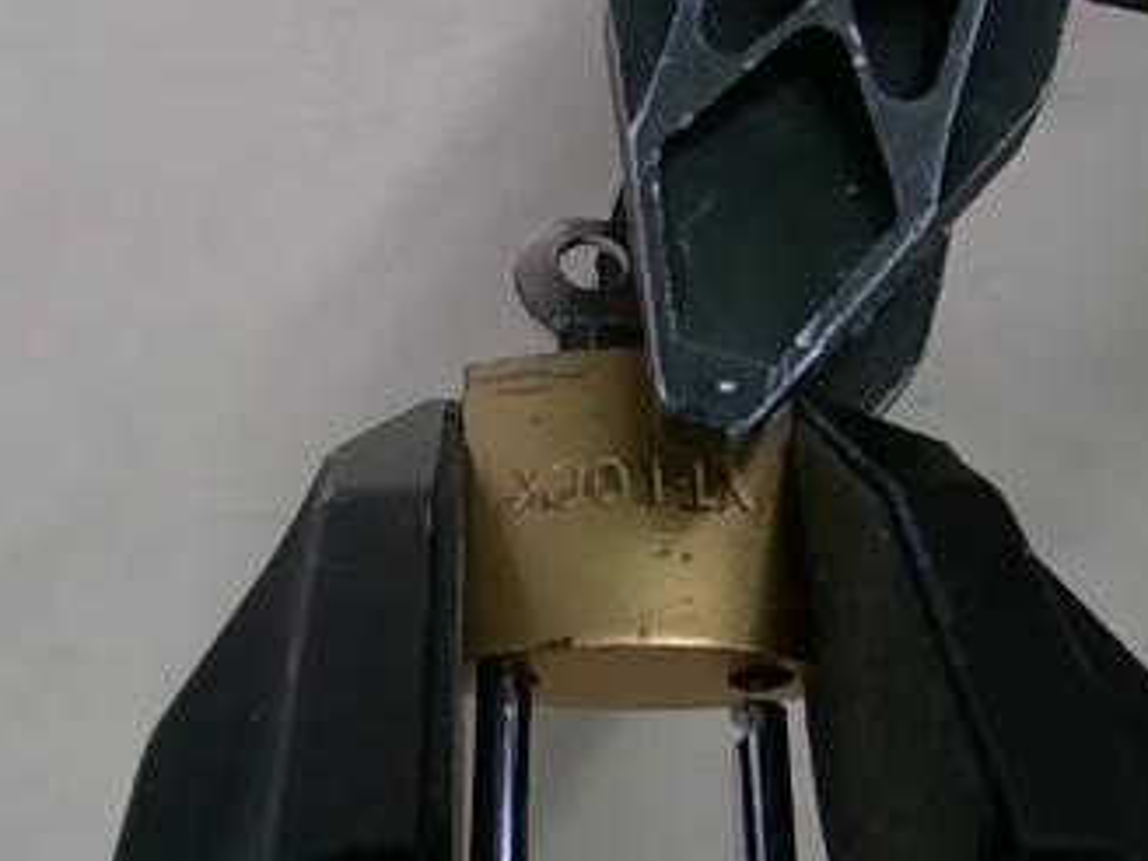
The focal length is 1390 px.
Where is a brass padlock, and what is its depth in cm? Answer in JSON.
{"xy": [624, 558], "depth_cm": 9.3}
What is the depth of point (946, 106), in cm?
8.1
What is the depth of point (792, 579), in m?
0.094
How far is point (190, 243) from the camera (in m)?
0.270
